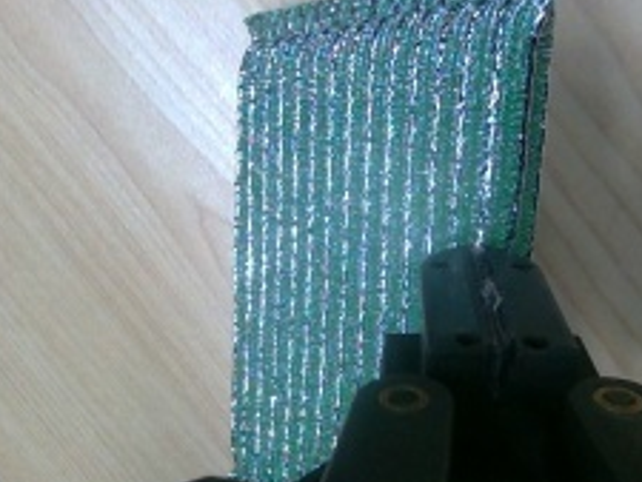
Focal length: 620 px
1. what is distance between the point at (161, 203) and the point at (332, 360)
Options: 4 cm | 3 cm | 7 cm | 12 cm
7 cm
2. Report the point-to-point distance between the point at (352, 38) and the point at (440, 155).
Options: 7 cm | 4 cm
4 cm
3. Guess how far the point at (95, 452) is from the lens.
Options: 10 cm | 21 cm
21 cm
4. how far away is the point at (343, 129) from the camera in this shot
Options: 15 cm | 8 cm
15 cm
5. Which is further off, the point at (440, 155) or the point at (332, 360)?
Options: the point at (332, 360) | the point at (440, 155)
the point at (332, 360)
6. Give me the depth of the point at (352, 38).
Options: 102 cm | 54 cm | 28 cm | 15 cm
15 cm
7. Can you tell if the point at (512, 320) is more than 10 cm away from the camera?
Options: Yes | No
No
